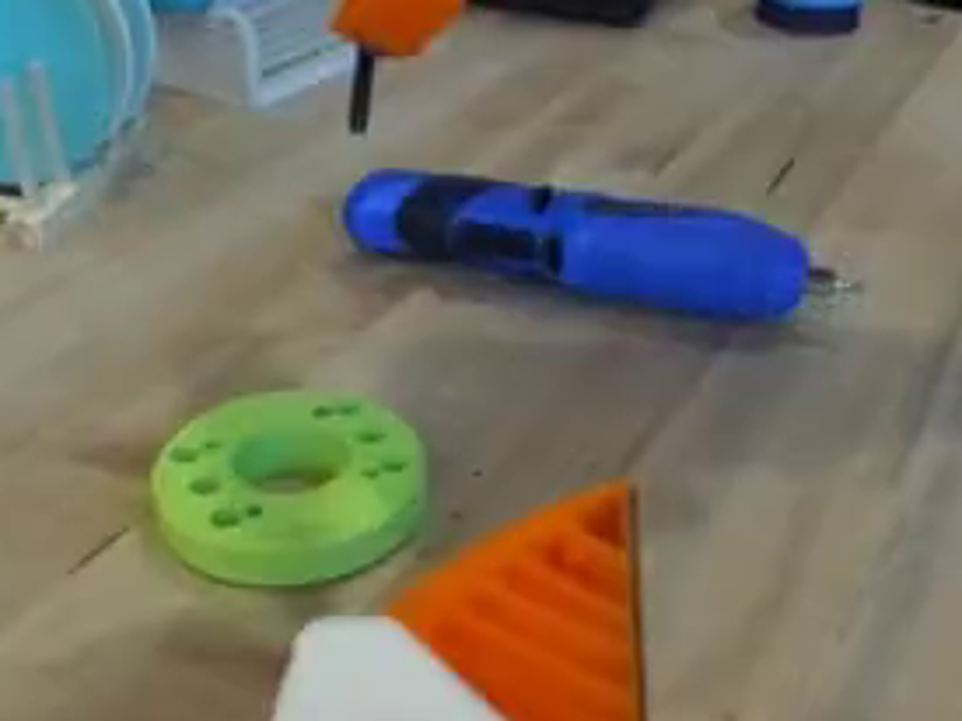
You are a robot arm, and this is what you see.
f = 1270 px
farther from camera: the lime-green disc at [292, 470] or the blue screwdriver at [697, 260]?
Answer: blue screwdriver
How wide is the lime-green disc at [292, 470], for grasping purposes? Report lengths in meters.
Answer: 0.087
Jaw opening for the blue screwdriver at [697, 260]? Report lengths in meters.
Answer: 0.043
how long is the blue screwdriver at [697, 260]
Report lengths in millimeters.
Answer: 229
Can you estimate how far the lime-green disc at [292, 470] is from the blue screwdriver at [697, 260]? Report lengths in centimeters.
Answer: 18.9
